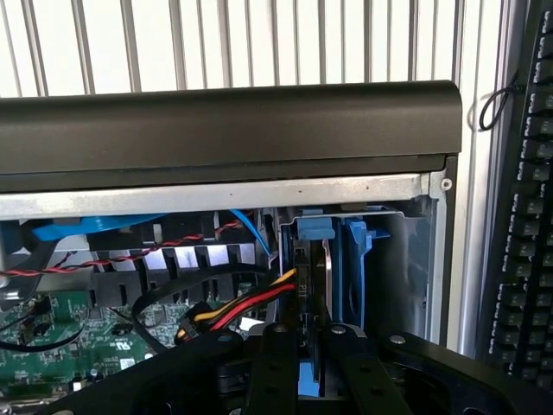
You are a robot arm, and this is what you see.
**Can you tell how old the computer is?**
No, I can't tell its age.

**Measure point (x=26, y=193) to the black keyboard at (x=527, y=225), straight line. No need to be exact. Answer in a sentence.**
The real-world distance between point (x=26, y=193) and the black keyboard at (x=527, y=225) is approximately 36 centimetres.

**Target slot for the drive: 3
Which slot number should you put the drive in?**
The drive should go in slot 3.

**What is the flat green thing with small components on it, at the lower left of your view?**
It is a circuit board inside the computer.

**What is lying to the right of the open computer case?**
A black keyboard.

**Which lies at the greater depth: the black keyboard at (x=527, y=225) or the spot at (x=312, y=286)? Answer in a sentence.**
Comparing the black keyboard at (x=527, y=225) with the spot at (x=312, y=286), the object at greater depth is the black keyboard.

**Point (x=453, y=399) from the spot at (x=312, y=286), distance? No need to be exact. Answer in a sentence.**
Taking depth into account, point (x=453, y=399) and the spot at (x=312, y=286) are 9 centimetres apart.

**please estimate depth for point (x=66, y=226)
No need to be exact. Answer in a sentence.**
Along the camera's viewing axis, point (x=66, y=226) is 15 centimetres out.

